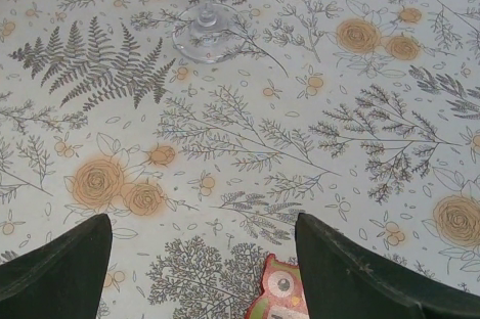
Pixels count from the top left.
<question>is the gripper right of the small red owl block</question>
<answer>no</answer>
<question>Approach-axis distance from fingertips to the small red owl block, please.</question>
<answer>around 0.6 inches</answer>
